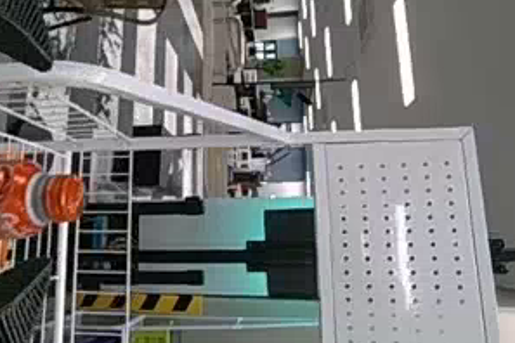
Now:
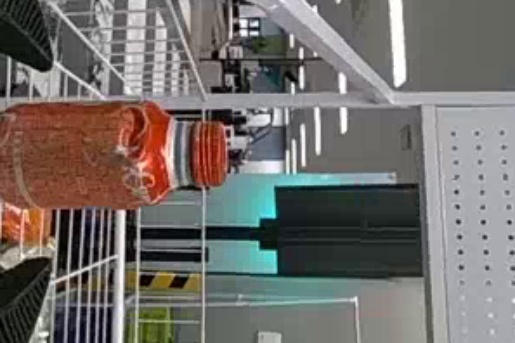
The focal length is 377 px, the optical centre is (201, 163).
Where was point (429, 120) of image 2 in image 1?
[319, 156]
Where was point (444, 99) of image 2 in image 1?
[331, 137]
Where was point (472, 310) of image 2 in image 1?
[357, 324]
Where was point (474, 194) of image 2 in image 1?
[358, 220]
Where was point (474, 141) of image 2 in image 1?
[358, 173]
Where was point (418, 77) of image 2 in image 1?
[426, 95]
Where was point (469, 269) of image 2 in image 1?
[353, 287]
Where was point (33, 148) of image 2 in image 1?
out of view
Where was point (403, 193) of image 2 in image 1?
hidden
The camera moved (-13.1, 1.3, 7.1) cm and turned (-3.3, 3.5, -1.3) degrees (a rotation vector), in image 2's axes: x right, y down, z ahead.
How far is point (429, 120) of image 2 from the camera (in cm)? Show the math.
Match in image 1: (319, 156)
Lens distortion: small
With the camera's turn undone = (319, 156) rotated by (3.3, -3.5, 1.3) degrees = (295, 137)
Parallax in x = 295 - 429 = -134 px
Pixels from centre = 295 - 201 = 94 px
Depth = (focal length × move right - pixels from centre × move ahead) / parallax = (377 × (-13.1) - 94 × 7.1) / (-134) = (-4938.7 - 667.4) / (-134) = -5606.1 / (-134) = 41.8 cm
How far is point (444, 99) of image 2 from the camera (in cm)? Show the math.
Match in image 1: (331, 137)
Lens distortion: small
With the camera's turn undone = (331, 137) rotated by (3.3, -3.5, 1.3) degrees = (307, 118)
Parallax in x = 307 - 444 = -137 px
Pixels from centre = 307 - 201 = 106 px
Depth = (focal length × move right - pixels from centre × move ahead) / parallax = (377 × (-13.1) - 106 × 7.1) / (-137) = (-4938.7 - 752.6) / (-137) = -5691.3 / (-137) = 41.5 cm
